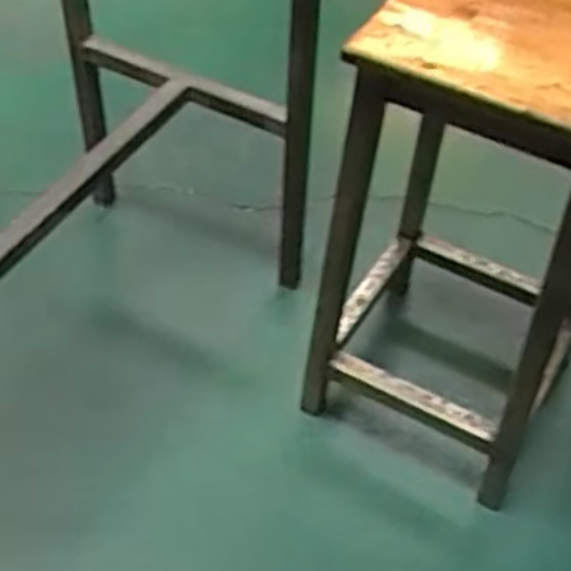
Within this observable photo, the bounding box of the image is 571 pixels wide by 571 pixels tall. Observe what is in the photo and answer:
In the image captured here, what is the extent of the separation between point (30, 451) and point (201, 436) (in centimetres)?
25.1

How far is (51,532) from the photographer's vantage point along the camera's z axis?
1.24 m

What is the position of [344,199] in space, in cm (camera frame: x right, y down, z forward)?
(7.3, -10.8, 112.9)

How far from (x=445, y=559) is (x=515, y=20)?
69.1cm

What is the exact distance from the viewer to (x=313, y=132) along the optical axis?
1.56 m

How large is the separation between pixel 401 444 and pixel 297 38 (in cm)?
66.0

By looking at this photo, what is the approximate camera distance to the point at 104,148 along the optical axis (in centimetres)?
130.2

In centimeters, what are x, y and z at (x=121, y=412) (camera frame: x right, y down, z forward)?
(-24.5, 19.0, 137.2)

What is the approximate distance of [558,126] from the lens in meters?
0.88

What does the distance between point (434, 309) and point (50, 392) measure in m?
0.65

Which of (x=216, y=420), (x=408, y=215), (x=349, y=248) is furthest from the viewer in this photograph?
(x=408, y=215)

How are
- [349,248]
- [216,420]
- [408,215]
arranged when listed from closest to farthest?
[349,248], [216,420], [408,215]

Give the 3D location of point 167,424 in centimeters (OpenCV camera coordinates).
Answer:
(-17.2, 20.3, 134.0)

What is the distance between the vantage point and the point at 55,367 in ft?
4.70

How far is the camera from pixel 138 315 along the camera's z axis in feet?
5.04

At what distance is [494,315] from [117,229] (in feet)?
2.15

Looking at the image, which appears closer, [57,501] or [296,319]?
[57,501]

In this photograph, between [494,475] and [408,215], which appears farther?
[408,215]

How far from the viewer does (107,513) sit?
1.25 meters

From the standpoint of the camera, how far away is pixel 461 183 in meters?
1.85

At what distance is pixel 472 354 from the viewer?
1.49 meters

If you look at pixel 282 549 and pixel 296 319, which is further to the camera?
pixel 296 319

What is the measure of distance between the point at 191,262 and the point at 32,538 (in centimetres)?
52.5
